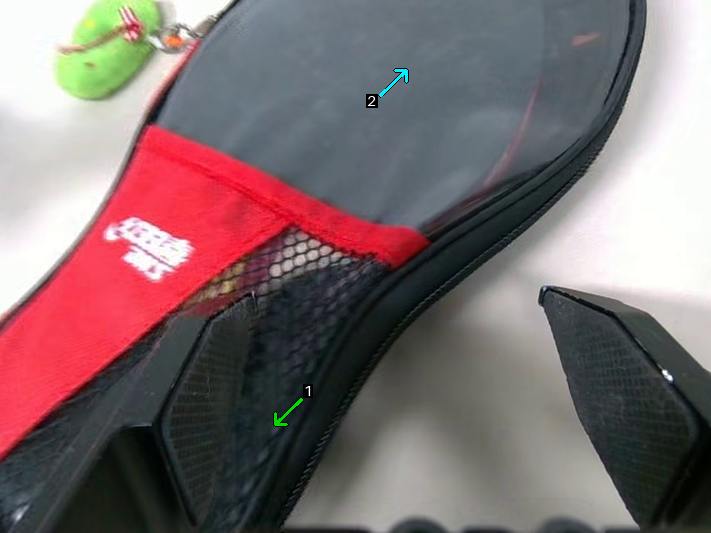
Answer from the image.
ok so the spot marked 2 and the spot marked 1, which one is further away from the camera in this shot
spot marked 2

